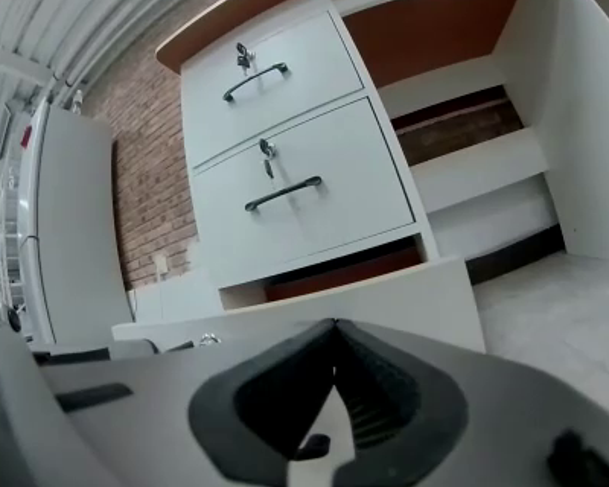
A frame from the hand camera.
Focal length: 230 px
* **depth excess of the surface at (140, 157) over the surface at (539, 219):** 0.74 metres
* **greater camera distance (the surface at (286, 75), the surface at (163, 40)):** the surface at (163, 40)
* **Distance (the surface at (163, 40), the surface at (177, 297)):** 1.84 metres
* **depth to the surface at (165, 31):** 1.23 metres
